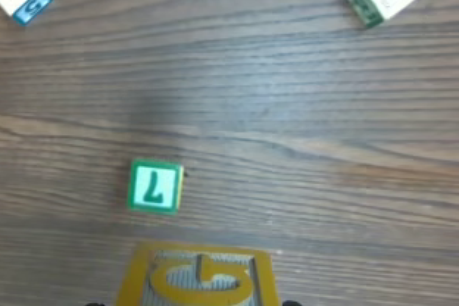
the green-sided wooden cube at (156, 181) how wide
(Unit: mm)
31 mm.
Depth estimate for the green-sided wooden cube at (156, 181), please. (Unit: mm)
282 mm.
